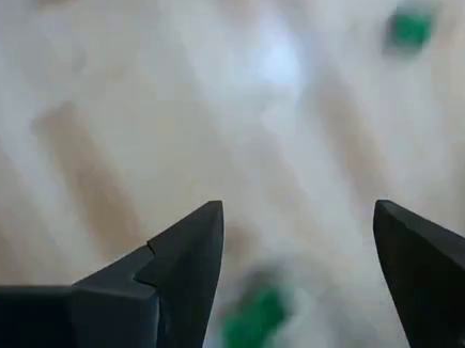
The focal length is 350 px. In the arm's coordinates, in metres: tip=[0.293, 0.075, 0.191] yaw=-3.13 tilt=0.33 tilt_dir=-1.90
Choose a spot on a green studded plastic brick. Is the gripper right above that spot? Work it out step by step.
Green studded plastic brick: at (251, 326)
Spot straight below the gripper: (250, 168)
Error right in the picture ≈ 0.001 m
Error up in the picture ≈ -0.141 m
Picture right, in the arm's axes = (cos(yaw), sin(yaw)) = (cos(-3.13), sin(-3.13)) = (-1.000, -0.012)
Picture up, in the arm's axes = (-sin(yaw), cos(yaw)) = (0.012, -1.000)
Move = error right * picture right + error up * picture up = 0.001 * (-1.000, -0.012) + (-0.141) * (0.012, -1.000) = (-0.003, 0.141) m
Target = tip + move = (0.293, 0.075) + (-0.003, 0.141) = (0.290, 0.216) m
Distance to move = sqrt((-0.003)^2 + 0.141^2) = 0.141 m
Lined up (within 0.02 m)? 0.141 >= 0.02, so no
